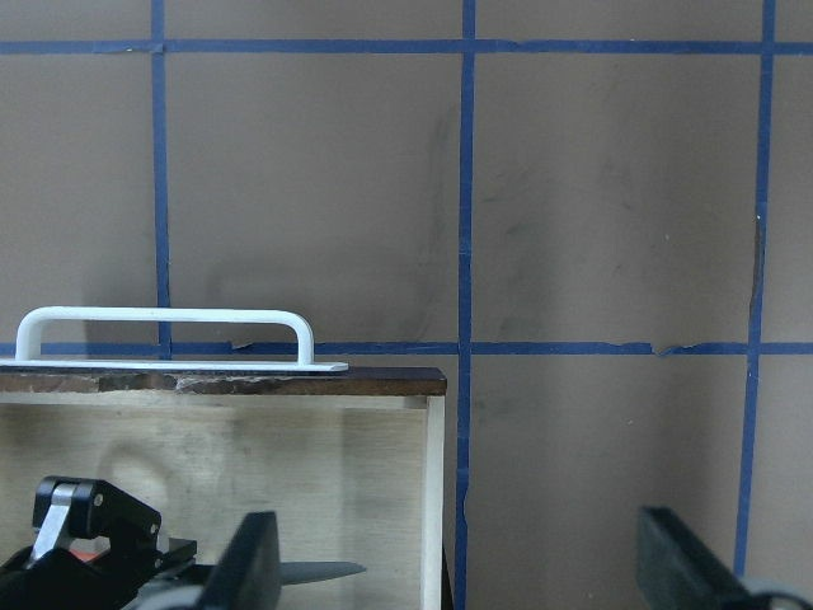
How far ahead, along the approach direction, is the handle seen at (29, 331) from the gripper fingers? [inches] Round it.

7

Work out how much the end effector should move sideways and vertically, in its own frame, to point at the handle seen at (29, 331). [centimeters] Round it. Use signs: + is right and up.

-23, 3

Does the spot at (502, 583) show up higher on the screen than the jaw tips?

no

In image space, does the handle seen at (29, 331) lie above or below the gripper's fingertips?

above

